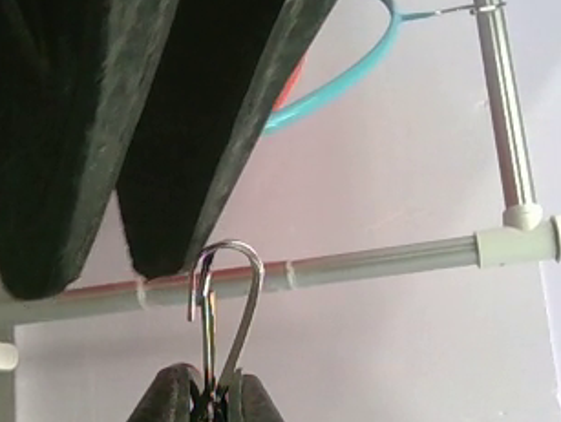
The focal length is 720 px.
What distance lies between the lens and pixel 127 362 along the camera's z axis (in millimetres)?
790

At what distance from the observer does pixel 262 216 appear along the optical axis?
815 mm

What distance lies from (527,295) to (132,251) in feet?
2.162

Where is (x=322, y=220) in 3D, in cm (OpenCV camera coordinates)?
(4.5, 1.2, 80.0)

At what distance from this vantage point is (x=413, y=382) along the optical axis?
2.380ft

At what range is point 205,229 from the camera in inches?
5.23

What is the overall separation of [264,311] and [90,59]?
0.697 m

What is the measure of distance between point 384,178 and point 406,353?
193 mm

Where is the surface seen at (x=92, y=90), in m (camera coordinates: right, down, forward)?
(-0.026, -0.016, 0.098)

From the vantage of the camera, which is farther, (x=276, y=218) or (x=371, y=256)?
(x=276, y=218)

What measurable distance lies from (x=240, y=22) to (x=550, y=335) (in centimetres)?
67.2

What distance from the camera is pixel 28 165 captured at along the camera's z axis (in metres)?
0.108

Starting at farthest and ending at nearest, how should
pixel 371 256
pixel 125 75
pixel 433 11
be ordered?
1. pixel 433 11
2. pixel 371 256
3. pixel 125 75

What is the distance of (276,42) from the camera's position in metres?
0.121

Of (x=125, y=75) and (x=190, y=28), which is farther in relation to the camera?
(x=190, y=28)

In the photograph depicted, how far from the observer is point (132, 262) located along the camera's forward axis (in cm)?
14.0

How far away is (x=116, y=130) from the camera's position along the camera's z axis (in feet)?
0.337

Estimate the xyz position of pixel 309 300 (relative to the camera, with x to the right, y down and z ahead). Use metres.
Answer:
(0.031, 0.097, 0.775)

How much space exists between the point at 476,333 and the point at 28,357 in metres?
0.501

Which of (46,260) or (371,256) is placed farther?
(371,256)

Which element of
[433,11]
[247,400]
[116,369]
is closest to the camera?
[247,400]

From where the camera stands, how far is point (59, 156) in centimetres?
10.5

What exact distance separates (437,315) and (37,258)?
0.670 meters
